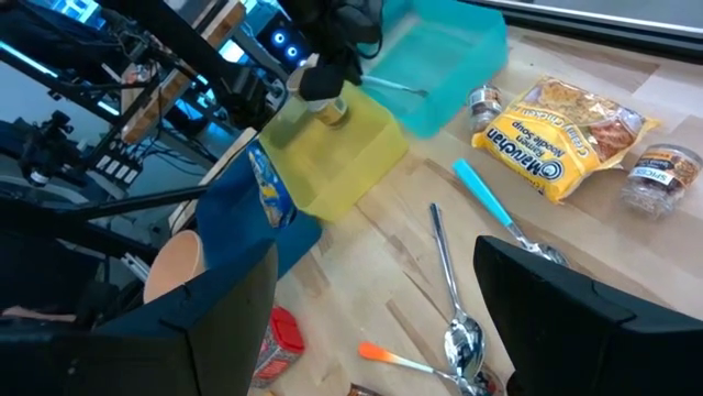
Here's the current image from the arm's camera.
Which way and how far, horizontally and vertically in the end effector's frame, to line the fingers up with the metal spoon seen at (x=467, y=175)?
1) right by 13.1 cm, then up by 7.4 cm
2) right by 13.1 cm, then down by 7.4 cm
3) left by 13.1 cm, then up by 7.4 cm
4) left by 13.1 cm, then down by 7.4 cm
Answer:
2) right by 13.1 cm, then down by 7.4 cm
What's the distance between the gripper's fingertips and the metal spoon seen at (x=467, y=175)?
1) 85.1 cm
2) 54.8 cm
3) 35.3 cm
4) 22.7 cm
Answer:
3) 35.3 cm
